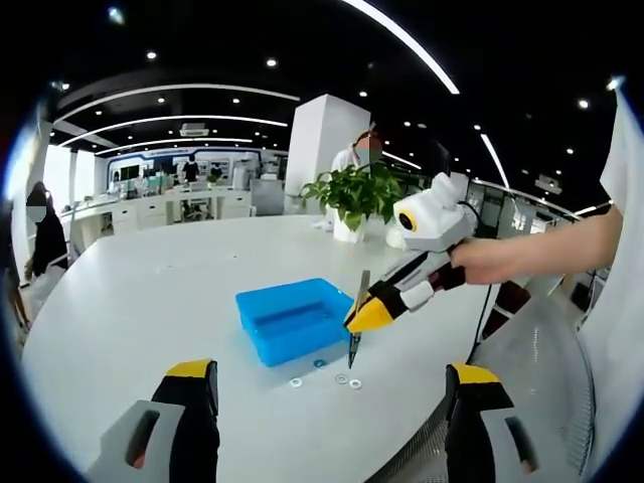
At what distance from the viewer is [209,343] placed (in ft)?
0.862

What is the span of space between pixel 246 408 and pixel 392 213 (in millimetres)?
774

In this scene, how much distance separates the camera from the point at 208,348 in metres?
0.253

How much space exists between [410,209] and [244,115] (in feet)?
16.355

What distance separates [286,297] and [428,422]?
29.6cm

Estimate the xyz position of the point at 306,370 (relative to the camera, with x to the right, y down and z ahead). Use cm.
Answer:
(-3.6, 14.6, 25.5)

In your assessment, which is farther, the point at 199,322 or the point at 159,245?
the point at 159,245

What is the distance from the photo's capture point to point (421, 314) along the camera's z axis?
0.415 metres

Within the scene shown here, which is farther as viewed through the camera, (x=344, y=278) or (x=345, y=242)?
(x=345, y=242)

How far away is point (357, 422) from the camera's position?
0.613ft

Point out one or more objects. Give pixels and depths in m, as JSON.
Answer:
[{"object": "potted plant", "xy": [355, 200], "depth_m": 0.721}, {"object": "blue container", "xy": [293, 316], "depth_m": 0.357}]

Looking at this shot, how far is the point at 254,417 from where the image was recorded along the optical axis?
0.175 metres

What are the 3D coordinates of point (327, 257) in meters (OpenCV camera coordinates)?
(-0.019, -0.012, 0.672)

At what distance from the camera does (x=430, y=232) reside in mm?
206

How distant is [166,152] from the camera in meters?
3.308

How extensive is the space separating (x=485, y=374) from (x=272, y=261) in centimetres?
57.2

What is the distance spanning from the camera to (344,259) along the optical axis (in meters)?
0.668

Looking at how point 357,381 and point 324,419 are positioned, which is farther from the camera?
point 357,381
